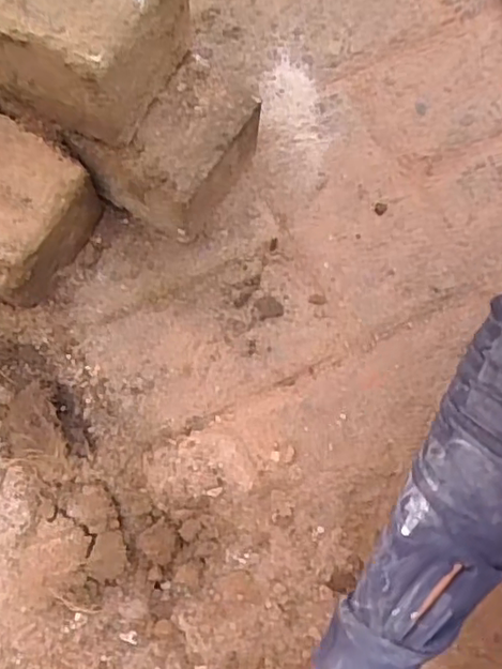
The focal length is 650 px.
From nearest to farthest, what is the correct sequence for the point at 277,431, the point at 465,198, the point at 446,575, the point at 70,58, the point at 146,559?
the point at 446,575, the point at 70,58, the point at 146,559, the point at 277,431, the point at 465,198

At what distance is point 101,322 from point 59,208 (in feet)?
0.327

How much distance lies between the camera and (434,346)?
1.671 ft

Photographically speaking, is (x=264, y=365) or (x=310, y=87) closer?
(x=264, y=365)

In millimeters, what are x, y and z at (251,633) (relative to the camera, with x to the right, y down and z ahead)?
(0, 205, 440)

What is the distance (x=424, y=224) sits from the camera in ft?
1.752

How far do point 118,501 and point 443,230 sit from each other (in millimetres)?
329

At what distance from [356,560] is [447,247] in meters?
0.252

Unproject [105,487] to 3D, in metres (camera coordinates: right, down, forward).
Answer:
(-0.104, 0.110, 0.454)

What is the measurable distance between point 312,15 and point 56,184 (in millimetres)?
295

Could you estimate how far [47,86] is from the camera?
1.339ft

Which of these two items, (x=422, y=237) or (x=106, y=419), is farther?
(x=422, y=237)

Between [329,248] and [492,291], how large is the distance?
131 mm

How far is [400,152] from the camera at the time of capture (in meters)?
0.549

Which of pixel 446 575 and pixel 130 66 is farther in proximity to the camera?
pixel 130 66

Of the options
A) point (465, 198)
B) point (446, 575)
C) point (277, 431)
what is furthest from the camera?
point (465, 198)

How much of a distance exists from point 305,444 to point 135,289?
0.582ft

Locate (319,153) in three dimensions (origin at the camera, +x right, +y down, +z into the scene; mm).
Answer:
(55, -148, 544)

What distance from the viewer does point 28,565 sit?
431mm

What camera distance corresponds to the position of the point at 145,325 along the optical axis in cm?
50.2

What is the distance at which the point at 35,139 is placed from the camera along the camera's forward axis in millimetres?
446

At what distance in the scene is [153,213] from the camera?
482mm

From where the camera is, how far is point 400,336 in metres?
0.511
